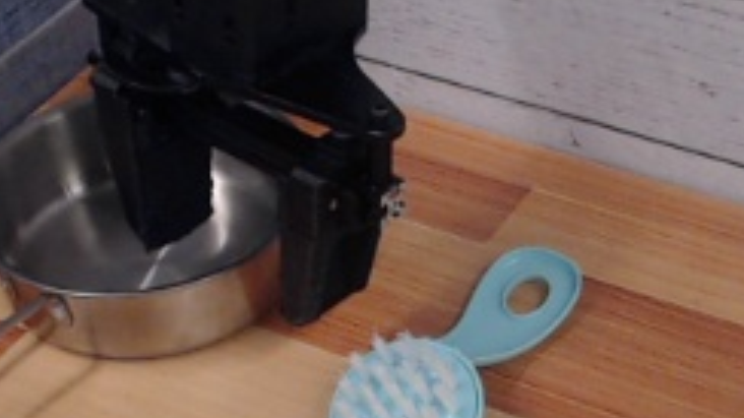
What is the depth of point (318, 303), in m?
0.471
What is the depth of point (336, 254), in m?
0.477
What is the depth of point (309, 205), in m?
0.447
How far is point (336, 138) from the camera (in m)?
0.450
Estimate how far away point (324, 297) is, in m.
0.470
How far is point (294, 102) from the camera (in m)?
0.441
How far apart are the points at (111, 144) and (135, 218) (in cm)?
2.2
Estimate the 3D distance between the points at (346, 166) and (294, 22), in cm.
3.7
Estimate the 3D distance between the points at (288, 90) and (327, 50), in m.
0.021
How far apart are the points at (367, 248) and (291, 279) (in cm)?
2.4
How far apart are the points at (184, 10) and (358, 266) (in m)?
0.081
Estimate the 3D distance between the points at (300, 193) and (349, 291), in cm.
4.7
